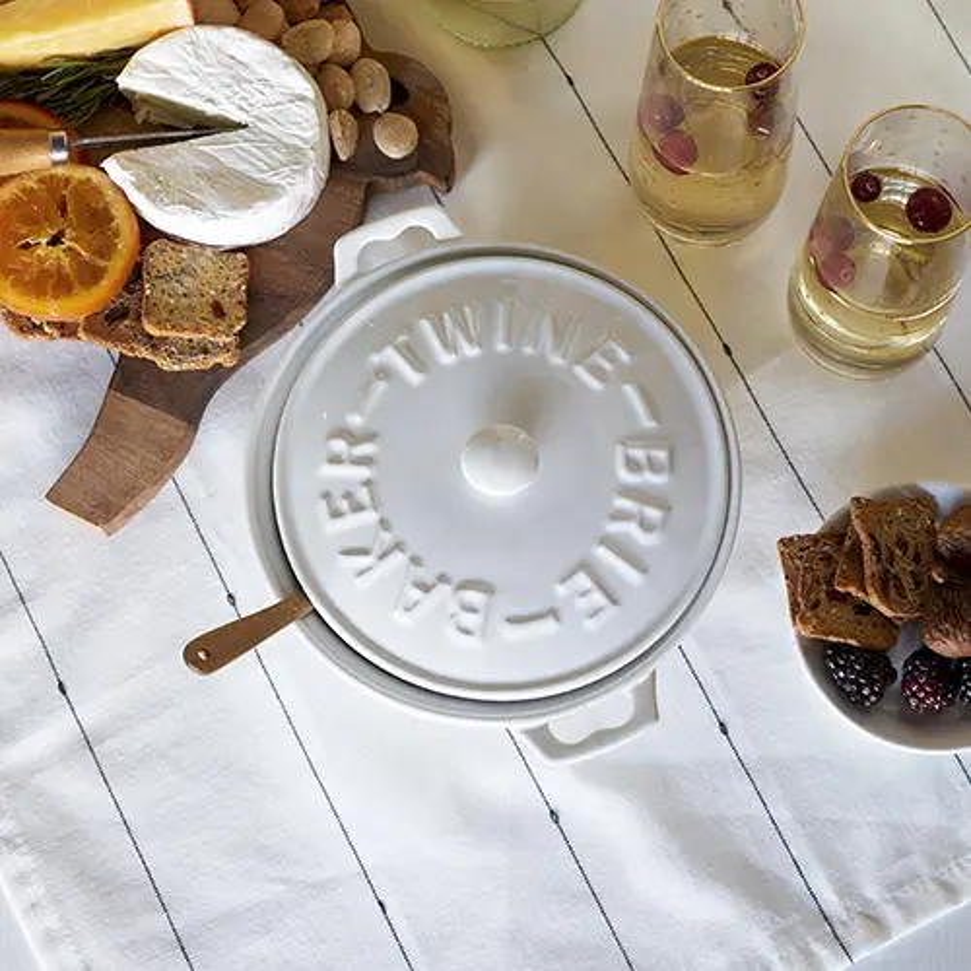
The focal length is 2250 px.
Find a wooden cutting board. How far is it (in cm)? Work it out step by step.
Position in the image: (276, 305)
Edges: (70, 511), (439, 84)
Span in the image = √((439 - 70)² + (511 - 84)²) = 564 px
Actual span ≈ 23.0 cm
Depth = focal length × actual span / span in the image = 2250 × 23.0 / 564 = 91.8 cm
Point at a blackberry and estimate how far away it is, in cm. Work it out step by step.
Position in the image: (859, 672)
Edges: (826, 651), (886, 688)
Span in the image = √((886 - 826)² + (688 - 651)²) = 70 px
Actual span ≈ 2.7 cm
Depth = focal length × actual span / span in the image = 2250 × 2.7 / 70 = 86.8 cm
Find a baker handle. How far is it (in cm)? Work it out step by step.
Position in the image: (601, 735)
Edges: (540, 754), (657, 705)
Span in the image = √((657 - 540)² + (754 - 705)²) = 127 px
Actual span ≈ 4.8 cm
Depth = focal length × actual span / span in the image = 2250 × 4.8 / 127 = 85.0 cm
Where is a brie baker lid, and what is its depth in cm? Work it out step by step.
Position in the image: (503, 478)
Edges: (274, 467), (733, 486)
Span in the image = √((733 - 274)² + (486 - 467)²) = 459 px
Actual span ≈ 16.7 cm
Depth = focal length × actual span / span in the image = 2250 × 16.7 / 459 = 81.9 cm
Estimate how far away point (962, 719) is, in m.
0.867
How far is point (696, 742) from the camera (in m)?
0.913
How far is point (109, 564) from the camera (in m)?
0.934
